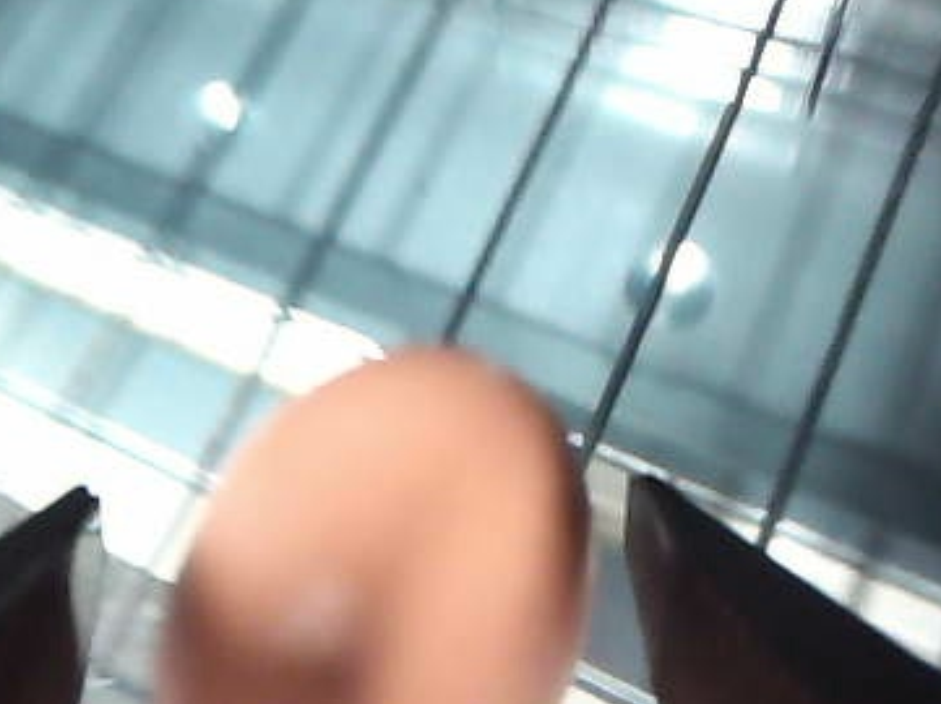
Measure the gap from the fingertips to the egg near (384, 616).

0.7 in

